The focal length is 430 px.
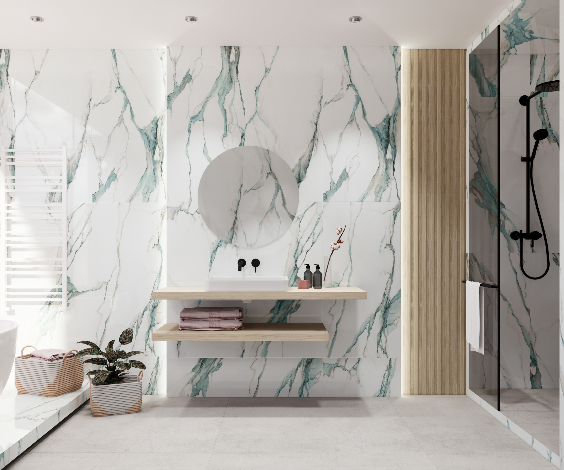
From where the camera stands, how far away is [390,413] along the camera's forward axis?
9.74 ft

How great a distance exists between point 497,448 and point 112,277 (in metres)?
2.85

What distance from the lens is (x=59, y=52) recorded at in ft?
11.2

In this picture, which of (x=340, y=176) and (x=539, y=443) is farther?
(x=340, y=176)

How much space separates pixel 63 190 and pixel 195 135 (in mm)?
1121

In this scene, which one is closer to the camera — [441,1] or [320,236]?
[441,1]

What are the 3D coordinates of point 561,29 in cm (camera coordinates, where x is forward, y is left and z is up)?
(216, -140, 103)

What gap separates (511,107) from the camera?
9.70 feet

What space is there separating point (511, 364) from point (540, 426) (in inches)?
21.7

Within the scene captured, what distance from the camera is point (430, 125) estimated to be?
3340 mm

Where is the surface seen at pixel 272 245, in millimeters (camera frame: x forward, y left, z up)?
(3307, 75, -78)

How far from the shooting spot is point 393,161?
3312 millimetres

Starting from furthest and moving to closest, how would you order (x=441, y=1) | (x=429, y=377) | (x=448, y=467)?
(x=429, y=377) > (x=441, y=1) > (x=448, y=467)

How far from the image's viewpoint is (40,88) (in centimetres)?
340

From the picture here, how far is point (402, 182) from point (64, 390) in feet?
9.54

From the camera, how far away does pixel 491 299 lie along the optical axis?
114 inches

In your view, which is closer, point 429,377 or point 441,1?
point 441,1

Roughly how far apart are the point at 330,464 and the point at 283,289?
1094 mm

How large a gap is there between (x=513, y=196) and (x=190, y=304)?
7.99 feet

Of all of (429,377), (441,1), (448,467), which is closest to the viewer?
(448,467)

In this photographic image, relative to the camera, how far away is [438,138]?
3336 mm

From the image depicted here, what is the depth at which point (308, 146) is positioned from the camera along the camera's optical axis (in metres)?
3.31

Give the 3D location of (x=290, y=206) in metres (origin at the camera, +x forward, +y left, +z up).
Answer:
(3.31, -0.07, 0.22)
